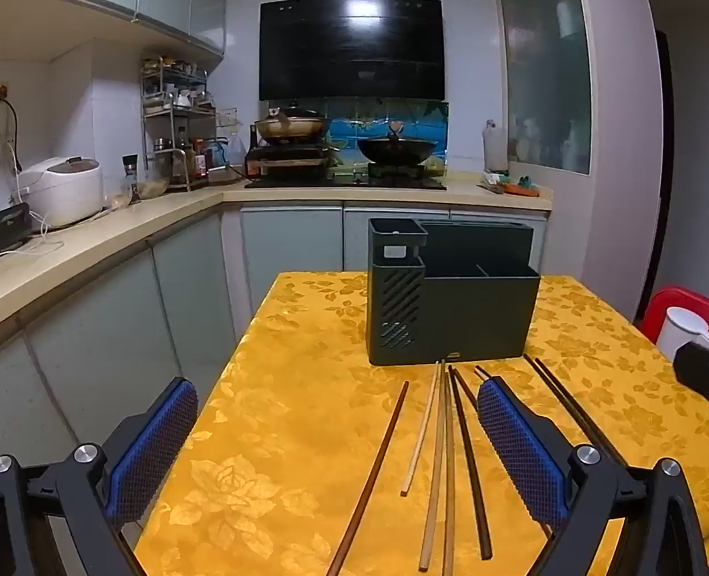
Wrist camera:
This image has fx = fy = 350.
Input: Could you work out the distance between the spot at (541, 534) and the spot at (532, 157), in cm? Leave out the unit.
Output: 141.5
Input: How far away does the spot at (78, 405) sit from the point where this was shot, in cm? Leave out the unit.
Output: 47.8
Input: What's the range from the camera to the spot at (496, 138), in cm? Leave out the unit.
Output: 142.3
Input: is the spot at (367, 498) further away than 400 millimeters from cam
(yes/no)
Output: No.
